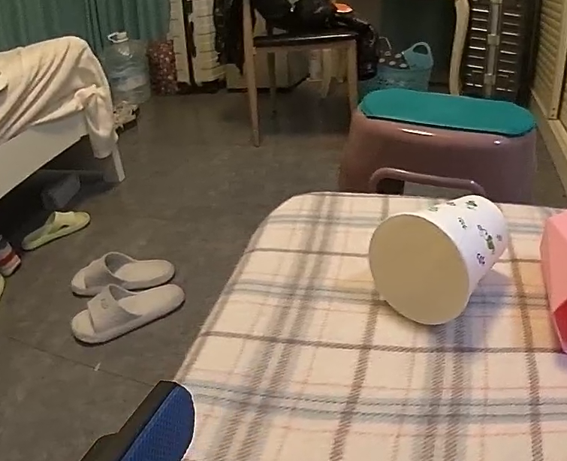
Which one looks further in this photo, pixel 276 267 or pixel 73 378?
pixel 73 378

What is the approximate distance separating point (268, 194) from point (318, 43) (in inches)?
24.13

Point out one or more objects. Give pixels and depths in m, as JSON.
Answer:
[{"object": "white flowered cup", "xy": [438, 260], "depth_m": 0.249}, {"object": "checked tablecloth", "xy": [401, 454], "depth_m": 0.199}]

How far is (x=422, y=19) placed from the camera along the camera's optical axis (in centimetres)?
219.0

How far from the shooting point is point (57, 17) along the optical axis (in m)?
2.94

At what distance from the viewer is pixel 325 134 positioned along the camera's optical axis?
6.392ft

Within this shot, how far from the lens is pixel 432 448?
19.8cm

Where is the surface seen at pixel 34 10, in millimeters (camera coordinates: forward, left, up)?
(2684, 1858, 1545)

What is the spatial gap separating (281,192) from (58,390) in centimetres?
94.2

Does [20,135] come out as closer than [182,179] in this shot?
Yes

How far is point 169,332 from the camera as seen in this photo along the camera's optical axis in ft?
3.37

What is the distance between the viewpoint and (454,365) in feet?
0.79

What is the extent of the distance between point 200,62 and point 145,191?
1.28m

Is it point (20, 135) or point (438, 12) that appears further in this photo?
point (438, 12)

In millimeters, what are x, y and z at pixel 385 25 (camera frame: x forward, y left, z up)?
(2302, -509, 1126)

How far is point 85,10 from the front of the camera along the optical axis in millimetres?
3169

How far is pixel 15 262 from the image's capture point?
1301mm

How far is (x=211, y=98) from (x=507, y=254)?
2.47 meters
